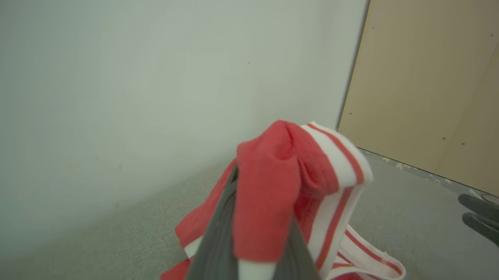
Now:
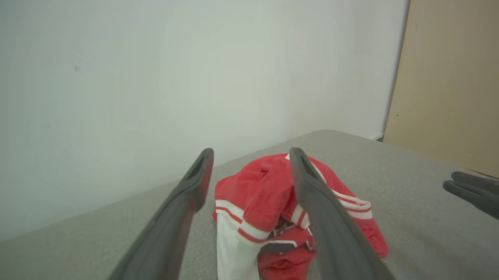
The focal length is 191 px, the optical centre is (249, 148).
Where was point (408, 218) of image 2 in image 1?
[396, 259]
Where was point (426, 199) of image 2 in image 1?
[406, 226]
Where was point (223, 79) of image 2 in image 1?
[165, 57]
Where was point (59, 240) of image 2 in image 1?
out of view
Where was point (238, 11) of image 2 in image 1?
out of view
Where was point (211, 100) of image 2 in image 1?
[148, 86]
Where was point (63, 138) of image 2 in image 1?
out of view
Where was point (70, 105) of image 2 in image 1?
out of view
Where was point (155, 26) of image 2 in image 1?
out of view
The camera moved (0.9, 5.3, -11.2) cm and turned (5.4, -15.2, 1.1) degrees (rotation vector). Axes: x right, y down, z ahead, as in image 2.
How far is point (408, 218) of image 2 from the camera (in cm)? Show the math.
In image 1: (396, 259)
Lens distortion: too large to triangulate
Depth by eye ~ 27.5 cm
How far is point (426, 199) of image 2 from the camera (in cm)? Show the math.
In image 1: (406, 226)
Lens distortion: too large to triangulate
Depth by eye ~ 31.0 cm
